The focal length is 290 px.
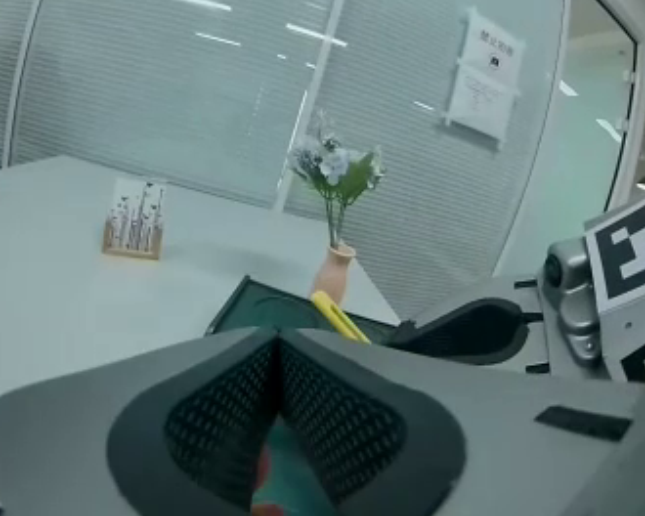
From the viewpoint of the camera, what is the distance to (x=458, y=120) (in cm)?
106.0

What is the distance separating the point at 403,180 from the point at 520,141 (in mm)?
637

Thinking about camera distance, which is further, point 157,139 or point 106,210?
point 157,139

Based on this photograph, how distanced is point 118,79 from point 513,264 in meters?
2.059

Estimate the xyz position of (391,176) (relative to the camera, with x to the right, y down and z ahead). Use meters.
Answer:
(0.274, -0.304, 1.107)

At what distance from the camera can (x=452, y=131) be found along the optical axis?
1.082 metres

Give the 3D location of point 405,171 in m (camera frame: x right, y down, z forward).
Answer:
(0.331, -0.327, 1.109)

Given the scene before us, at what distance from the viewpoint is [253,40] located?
77.8cm

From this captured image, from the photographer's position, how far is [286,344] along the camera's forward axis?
10.8cm

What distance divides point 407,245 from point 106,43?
1409mm

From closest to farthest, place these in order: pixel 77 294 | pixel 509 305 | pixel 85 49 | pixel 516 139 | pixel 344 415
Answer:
pixel 344 415 → pixel 509 305 → pixel 77 294 → pixel 85 49 → pixel 516 139

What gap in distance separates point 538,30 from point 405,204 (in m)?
1.074

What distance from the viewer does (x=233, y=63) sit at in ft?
2.628

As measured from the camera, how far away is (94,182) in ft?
2.226

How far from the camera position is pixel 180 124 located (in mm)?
852

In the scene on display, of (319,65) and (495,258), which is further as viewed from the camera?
(495,258)

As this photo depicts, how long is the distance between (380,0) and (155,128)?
0.946 meters

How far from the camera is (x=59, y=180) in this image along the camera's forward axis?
59.8 centimetres

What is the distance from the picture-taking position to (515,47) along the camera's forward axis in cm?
97.5

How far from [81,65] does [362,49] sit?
103.5 cm

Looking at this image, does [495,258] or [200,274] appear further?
[495,258]

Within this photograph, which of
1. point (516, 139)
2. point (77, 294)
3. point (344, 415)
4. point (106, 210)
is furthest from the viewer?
point (516, 139)

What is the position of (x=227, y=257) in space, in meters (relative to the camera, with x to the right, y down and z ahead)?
(-0.201, 0.003, 0.619)
